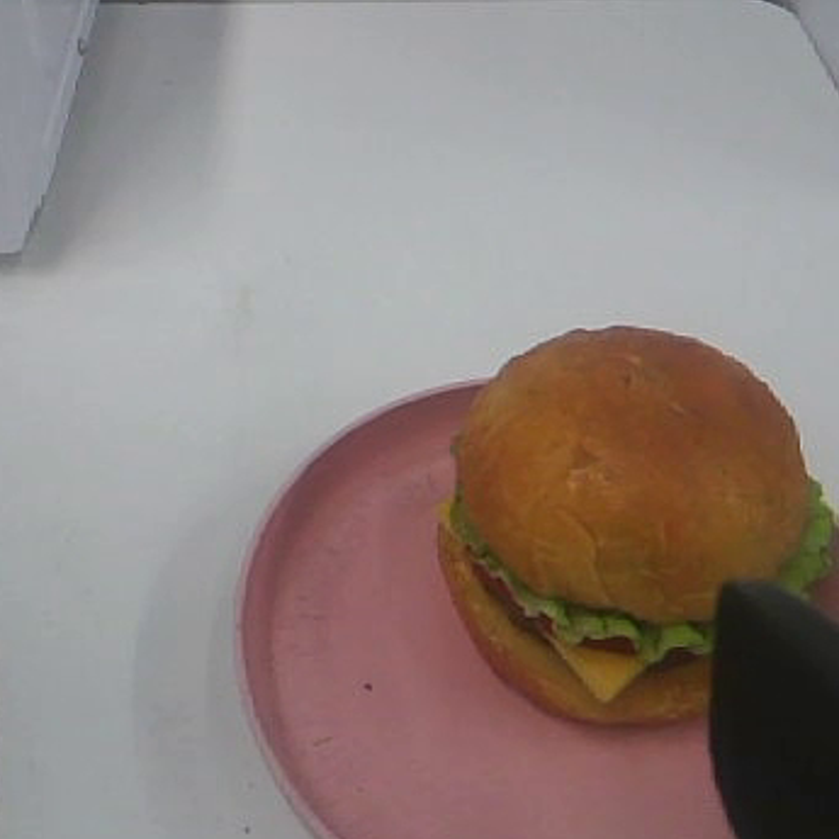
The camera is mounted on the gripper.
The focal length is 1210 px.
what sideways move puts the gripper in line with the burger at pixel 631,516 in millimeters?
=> right by 80 millimetres
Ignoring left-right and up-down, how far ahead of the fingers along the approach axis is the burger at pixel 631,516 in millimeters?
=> around 200 millimetres
